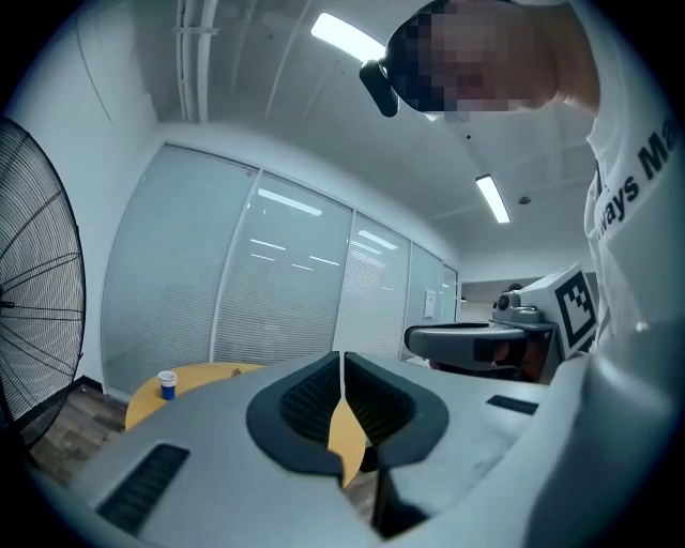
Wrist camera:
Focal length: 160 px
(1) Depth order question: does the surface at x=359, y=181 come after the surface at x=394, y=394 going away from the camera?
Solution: yep
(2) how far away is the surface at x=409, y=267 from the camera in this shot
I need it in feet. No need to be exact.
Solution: 8
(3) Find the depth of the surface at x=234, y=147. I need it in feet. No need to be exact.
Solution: 4
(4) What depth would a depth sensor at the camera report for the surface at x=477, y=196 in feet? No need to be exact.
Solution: 7
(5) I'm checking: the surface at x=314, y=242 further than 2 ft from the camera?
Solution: yep
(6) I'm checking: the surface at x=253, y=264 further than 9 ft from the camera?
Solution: nope
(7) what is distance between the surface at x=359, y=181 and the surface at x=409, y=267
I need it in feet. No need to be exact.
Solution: 5
